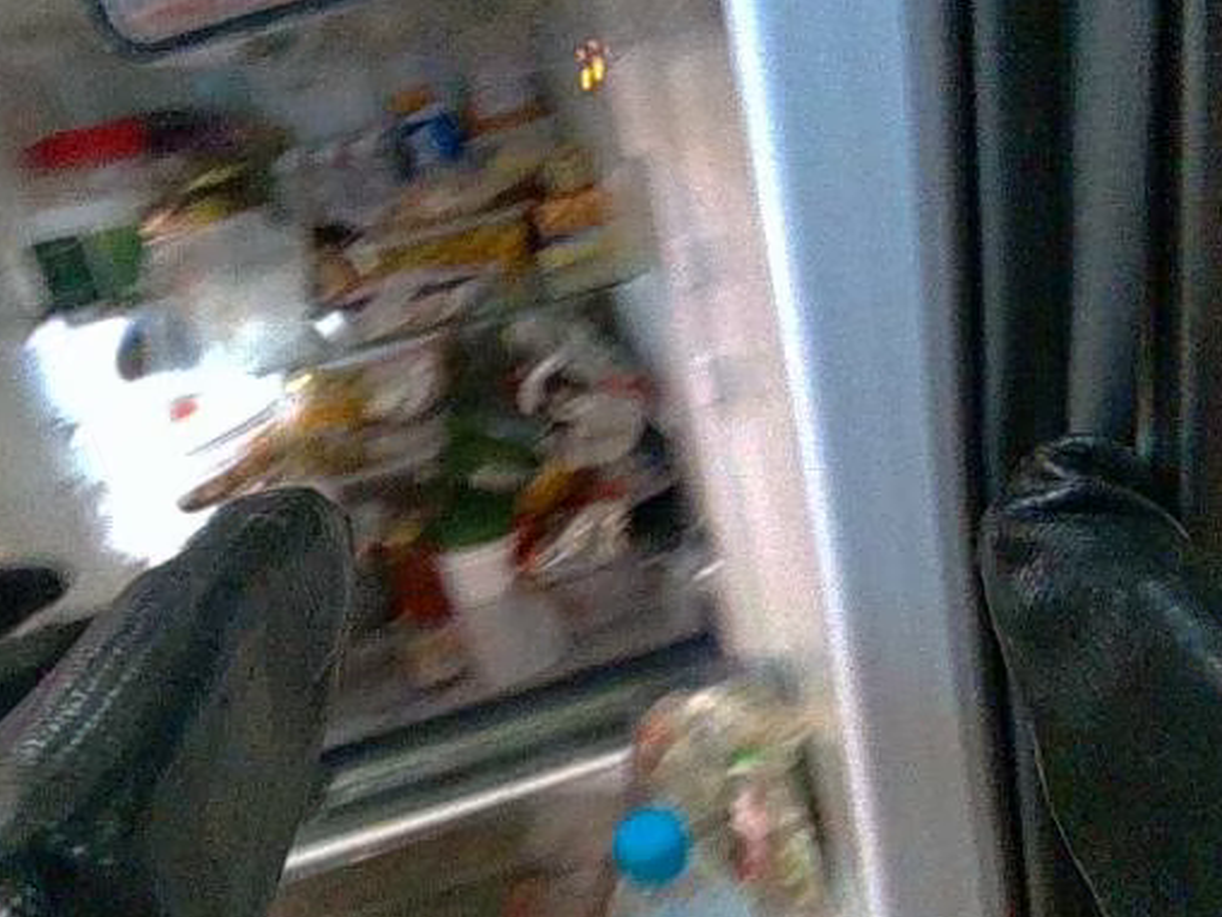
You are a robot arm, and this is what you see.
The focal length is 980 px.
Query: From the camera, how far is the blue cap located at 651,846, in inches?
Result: 15.6 in.
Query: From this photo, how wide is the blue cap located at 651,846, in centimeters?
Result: 3.1 cm.
